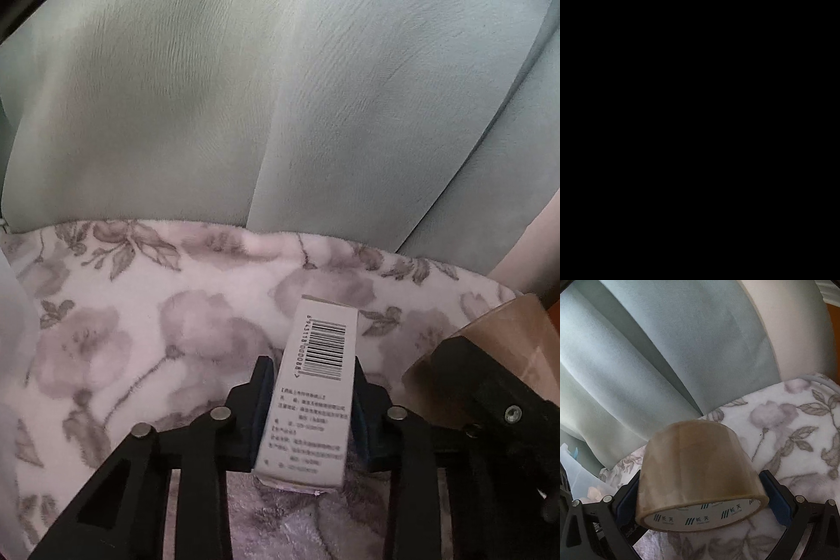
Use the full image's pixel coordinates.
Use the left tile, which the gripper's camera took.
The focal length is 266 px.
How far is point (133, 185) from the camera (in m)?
0.14
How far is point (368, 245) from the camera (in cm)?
18.5
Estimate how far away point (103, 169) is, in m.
0.12
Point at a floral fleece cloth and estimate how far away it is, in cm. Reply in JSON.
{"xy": [156, 311], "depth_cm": 13.3}
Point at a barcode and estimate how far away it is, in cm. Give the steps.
Pixel: (325, 349)
Edges: (306, 345), (343, 353)
Apparent size = sqrt((343 - 306)**2 + (353 - 345)**2) = 38 px
True size ~ 1.4 cm
Depth = focal length * true size / apparent size = 266 * 1.4 / 38 = 9.8 cm
